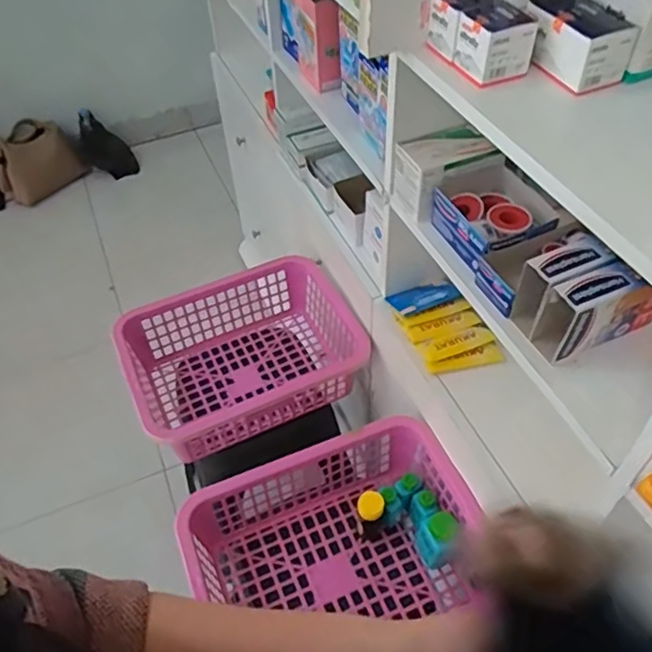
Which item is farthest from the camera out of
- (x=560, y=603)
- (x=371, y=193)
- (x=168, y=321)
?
(x=168, y=321)

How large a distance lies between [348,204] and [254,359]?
383mm

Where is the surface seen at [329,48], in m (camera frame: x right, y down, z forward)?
(0.005, -0.462, 1.031)

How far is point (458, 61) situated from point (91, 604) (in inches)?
24.40

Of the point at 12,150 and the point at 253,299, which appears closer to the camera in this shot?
the point at 253,299

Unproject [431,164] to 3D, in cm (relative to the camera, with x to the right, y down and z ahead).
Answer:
(13.5, -20.7, 79.3)

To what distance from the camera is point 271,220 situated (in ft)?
6.133

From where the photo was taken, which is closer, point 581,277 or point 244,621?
point 244,621

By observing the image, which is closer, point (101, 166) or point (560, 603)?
point (560, 603)

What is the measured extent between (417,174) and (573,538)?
57.0 centimetres

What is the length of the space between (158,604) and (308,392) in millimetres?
725

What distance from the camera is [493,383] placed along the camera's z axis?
0.887 meters

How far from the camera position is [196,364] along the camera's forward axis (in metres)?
1.264

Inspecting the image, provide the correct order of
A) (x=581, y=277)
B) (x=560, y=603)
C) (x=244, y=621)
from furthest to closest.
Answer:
1. (x=581, y=277)
2. (x=244, y=621)
3. (x=560, y=603)

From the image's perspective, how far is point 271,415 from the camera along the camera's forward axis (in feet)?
3.661

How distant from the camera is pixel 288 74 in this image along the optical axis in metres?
1.232

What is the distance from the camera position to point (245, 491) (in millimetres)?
962

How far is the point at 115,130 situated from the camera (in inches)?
100.53

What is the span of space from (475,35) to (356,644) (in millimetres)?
569

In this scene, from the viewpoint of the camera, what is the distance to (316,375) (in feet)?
3.581

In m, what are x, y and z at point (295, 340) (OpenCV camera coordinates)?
(-0.065, 0.031, 1.295)

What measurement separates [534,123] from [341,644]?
0.556m

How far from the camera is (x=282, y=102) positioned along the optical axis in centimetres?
127.9
